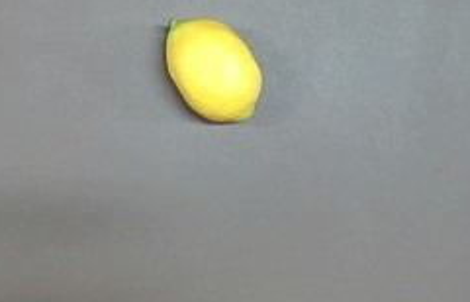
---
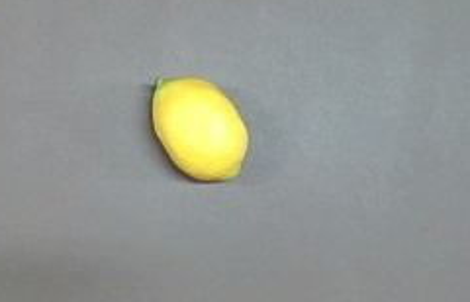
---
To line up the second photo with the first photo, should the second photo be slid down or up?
up
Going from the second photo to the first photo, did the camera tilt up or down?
down
